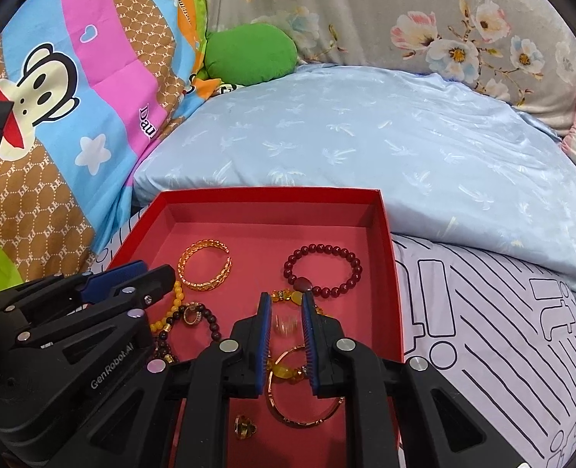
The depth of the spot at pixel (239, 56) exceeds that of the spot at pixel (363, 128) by 285 millimeters.
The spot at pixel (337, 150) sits 287 millimeters from the camera.
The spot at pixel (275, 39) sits 654 millimeters from the camera.
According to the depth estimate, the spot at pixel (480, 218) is 188 millimeters from the camera.
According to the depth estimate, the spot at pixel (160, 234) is 249 millimeters from the camera.
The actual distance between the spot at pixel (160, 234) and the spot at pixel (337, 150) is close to 239 millimeters.
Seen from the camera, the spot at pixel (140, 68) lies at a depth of 312 millimeters.
